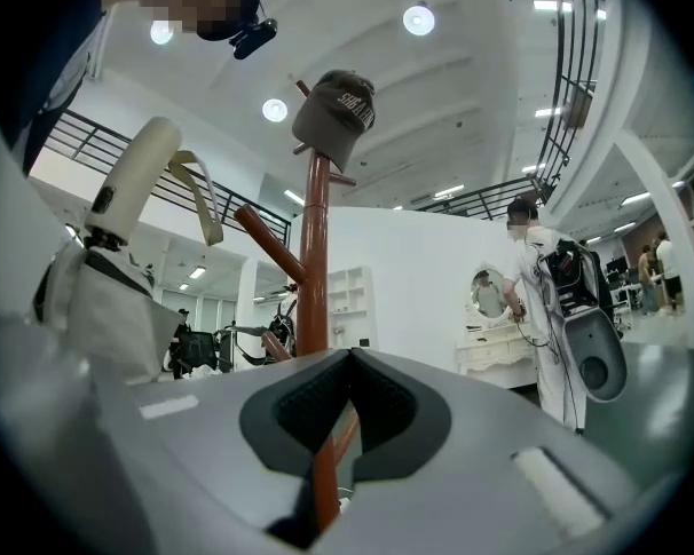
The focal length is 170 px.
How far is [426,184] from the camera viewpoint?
507.1 cm

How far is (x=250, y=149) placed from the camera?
11.322 feet

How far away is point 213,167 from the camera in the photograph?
284.6 centimetres

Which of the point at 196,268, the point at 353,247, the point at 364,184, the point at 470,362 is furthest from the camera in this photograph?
the point at 364,184

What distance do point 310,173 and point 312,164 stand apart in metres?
0.02

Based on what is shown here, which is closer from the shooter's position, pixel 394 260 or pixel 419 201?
pixel 394 260

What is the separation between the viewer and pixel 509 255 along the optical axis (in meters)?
1.64

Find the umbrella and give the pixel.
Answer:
[134, 174]

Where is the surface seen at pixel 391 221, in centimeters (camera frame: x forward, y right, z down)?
(257.8, 69.2, -88.0)

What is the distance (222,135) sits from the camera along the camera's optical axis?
2916 millimetres

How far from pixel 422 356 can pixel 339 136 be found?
90.57 inches

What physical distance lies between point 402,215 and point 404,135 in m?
3.08

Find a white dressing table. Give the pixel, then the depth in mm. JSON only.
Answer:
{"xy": [502, 340], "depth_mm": 1273}

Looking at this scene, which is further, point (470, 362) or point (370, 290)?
point (370, 290)

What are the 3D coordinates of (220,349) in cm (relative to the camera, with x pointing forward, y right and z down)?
(215.3, -186.5, 108.3)

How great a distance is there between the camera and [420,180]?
4.92 m

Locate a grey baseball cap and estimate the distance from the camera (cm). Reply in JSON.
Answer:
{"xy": [334, 113], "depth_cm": 21.9}

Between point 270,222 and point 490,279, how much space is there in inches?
169.68

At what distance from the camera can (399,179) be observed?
497.5 cm

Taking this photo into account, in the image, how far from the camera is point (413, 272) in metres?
2.23
